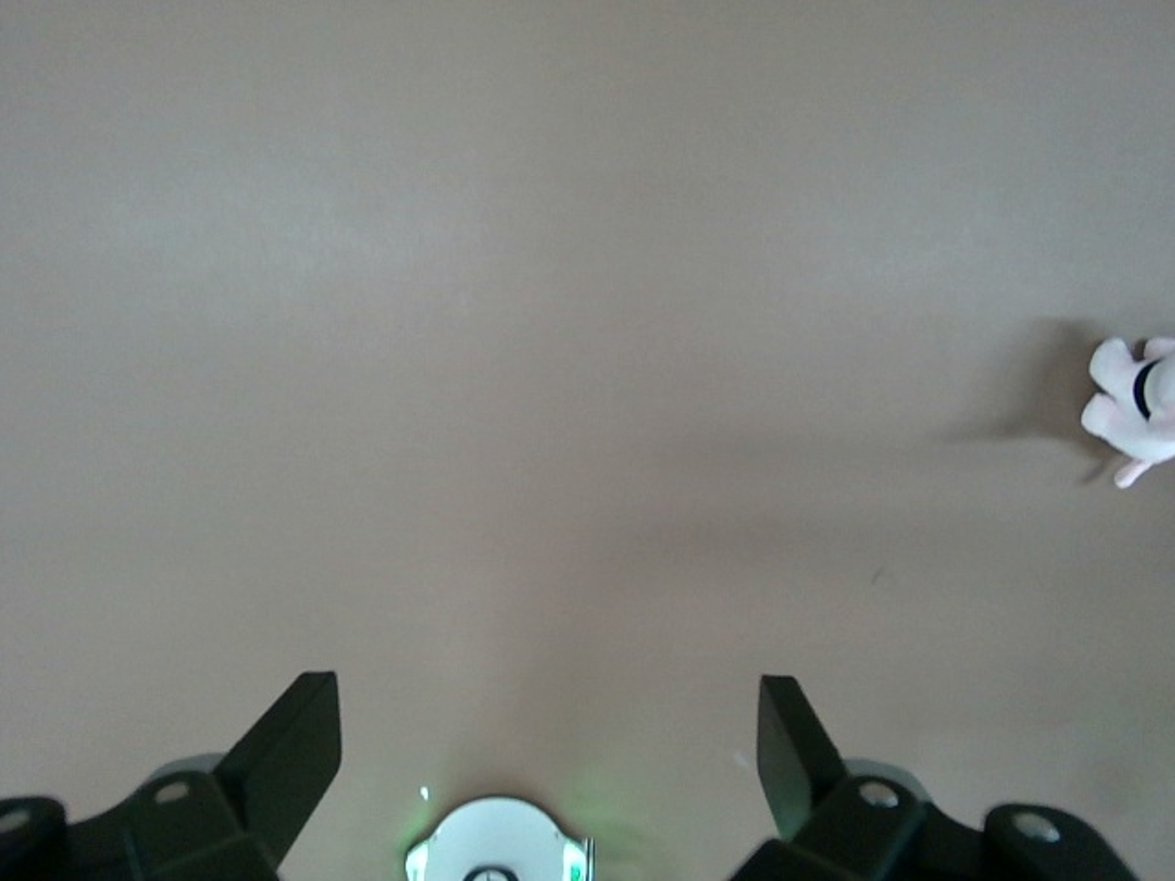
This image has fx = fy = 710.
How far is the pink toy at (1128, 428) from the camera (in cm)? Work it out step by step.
Real span: about 13.5 cm
Edge pixels: (1128, 347), (1128, 485)
Span in the image = 485 - 347 = 138 px
Distance = focal length * real span / span in the image = 710 * 13.5 / 138 = 69.5 cm
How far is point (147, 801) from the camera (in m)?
0.104
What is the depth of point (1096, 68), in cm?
65.4
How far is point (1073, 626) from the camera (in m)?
0.758
